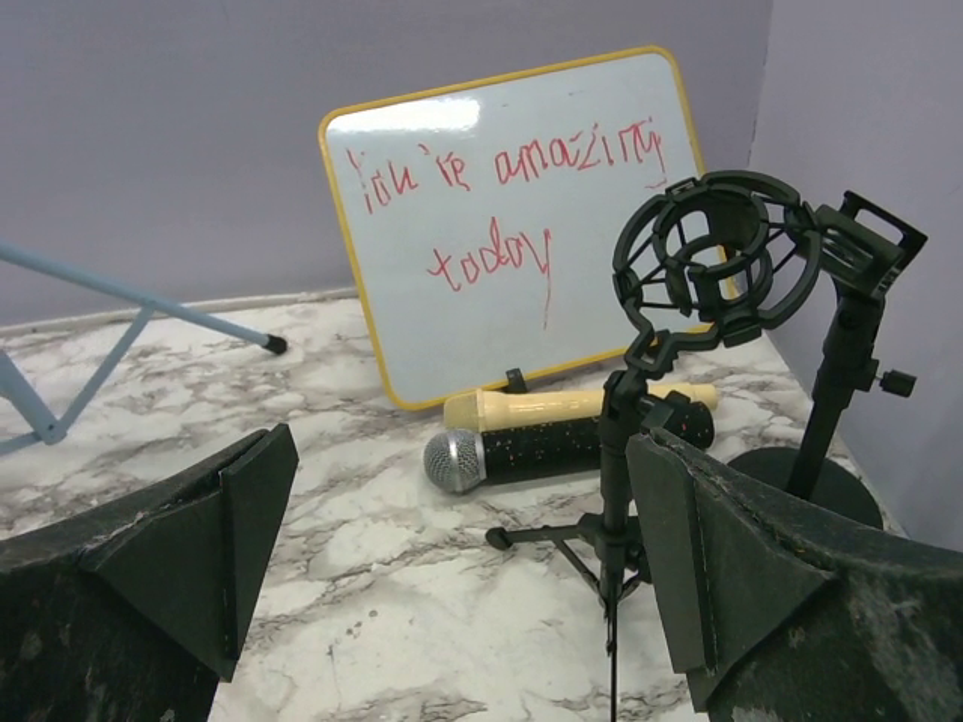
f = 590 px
What about the black studio microphone at <462, 458>, within 7.7 inches of the jaw tips? Return a boolean.

False

